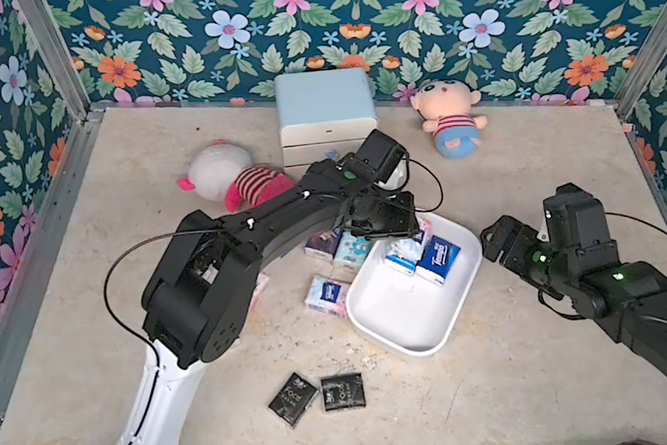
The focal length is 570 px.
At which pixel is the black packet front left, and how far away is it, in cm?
(295, 393), 83.0 cm
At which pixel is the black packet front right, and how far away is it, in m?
(340, 391), 0.833 m
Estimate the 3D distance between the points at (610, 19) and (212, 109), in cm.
83.0
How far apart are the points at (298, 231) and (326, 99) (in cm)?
42.0
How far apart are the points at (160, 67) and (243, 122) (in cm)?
20.6
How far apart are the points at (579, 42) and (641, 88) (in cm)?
18.3
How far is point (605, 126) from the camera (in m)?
1.196
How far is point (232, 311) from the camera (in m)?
0.551
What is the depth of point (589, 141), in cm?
118.2
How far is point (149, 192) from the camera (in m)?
1.088
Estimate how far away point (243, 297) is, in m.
0.555
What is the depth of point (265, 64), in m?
1.185
